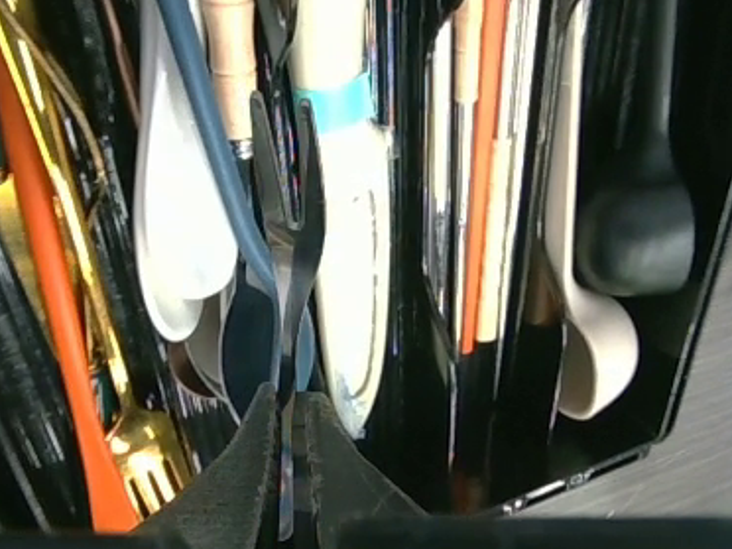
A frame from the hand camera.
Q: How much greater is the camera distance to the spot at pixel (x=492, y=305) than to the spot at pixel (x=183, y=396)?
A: Roughly 0.049 m farther from the camera.
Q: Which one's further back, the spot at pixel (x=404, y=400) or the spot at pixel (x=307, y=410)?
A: My answer is the spot at pixel (x=404, y=400).
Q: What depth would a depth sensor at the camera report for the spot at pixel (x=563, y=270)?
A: The depth is 0.255 m.
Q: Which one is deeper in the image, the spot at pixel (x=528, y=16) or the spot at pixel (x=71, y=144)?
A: Farther: the spot at pixel (x=528, y=16)
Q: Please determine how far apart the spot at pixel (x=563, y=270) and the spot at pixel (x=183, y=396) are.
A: My estimate is 0.127 m.
